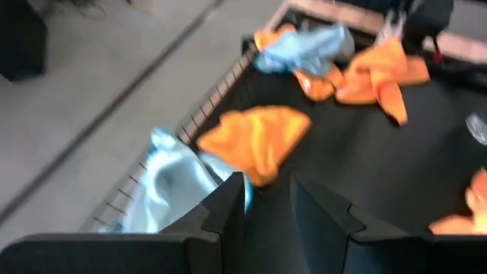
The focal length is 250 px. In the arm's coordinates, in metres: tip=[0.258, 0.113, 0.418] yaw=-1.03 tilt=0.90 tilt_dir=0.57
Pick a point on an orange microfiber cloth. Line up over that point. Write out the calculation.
Orange microfiber cloth: pixel (257, 134)
Spot straight below the gripper: (262, 264)
Gap right in the picture ≈ -0.001 m
Gap up in the picture ≈ 0.255 m
Picture right, in the arm's axes = (cos(yaw), sin(yaw)) = (cos(-1.03), sin(-1.03)) = (0.515, -0.857)
Picture up, in the arm's axes = (-sin(yaw), cos(yaw)) = (0.857, 0.515)
Move = gap right · picture right + gap up · picture up = -0.001 · (0.515, -0.857) + 0.255 · (0.857, 0.515) = (0.218, 0.132) m
Target = tip + move = (0.258, 0.113) + (0.218, 0.132) = (0.476, 0.245) m
Distance to move = √(0.218² + 0.132²) = 0.255 m
Lined up before moving (within 0.02 m)? 0.255 ≥ 0.02, so no
